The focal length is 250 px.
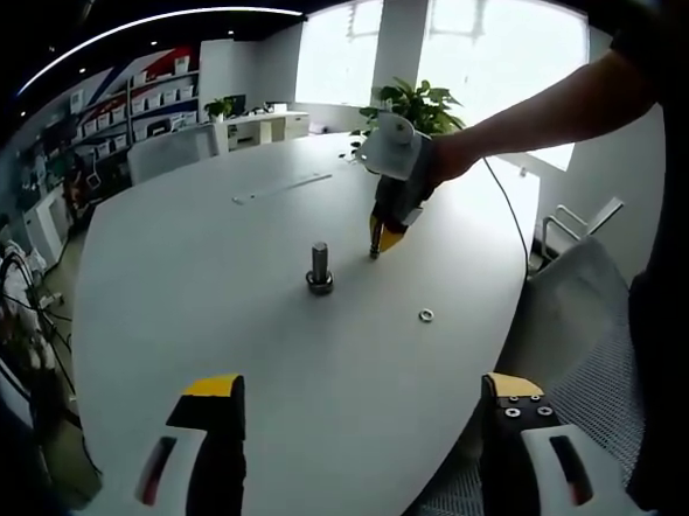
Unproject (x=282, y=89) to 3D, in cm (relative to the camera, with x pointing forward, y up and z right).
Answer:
(361.0, 305.1, -114.8)

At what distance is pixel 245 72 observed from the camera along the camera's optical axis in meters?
3.601

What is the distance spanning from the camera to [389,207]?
1.158 ft

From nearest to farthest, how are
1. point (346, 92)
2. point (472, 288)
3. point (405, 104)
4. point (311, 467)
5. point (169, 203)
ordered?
point (311, 467)
point (472, 288)
point (169, 203)
point (405, 104)
point (346, 92)

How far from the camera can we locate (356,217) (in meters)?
0.490

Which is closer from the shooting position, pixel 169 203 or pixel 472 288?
pixel 472 288

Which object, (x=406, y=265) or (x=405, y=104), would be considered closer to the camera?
(x=406, y=265)

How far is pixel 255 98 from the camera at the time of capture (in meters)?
4.072

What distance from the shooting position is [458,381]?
22.0 centimetres

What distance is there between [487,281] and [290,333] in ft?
1.023

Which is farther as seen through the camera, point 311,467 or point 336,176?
point 336,176

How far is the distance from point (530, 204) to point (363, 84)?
115.43 inches

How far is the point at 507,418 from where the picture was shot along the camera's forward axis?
0.061 m

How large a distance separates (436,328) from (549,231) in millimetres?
1561

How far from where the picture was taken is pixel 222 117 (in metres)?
2.503

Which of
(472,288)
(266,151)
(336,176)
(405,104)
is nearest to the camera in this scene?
(472,288)

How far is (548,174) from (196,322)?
9.103 feet

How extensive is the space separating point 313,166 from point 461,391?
2.454 feet

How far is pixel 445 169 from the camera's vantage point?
0.915 feet

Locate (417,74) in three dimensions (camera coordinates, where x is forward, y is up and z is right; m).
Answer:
(2.176, 2.131, 0.800)

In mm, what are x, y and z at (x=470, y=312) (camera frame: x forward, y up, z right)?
(301, -73, 171)

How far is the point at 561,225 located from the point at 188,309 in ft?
5.240

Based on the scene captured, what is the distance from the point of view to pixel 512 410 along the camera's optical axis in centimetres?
6.5
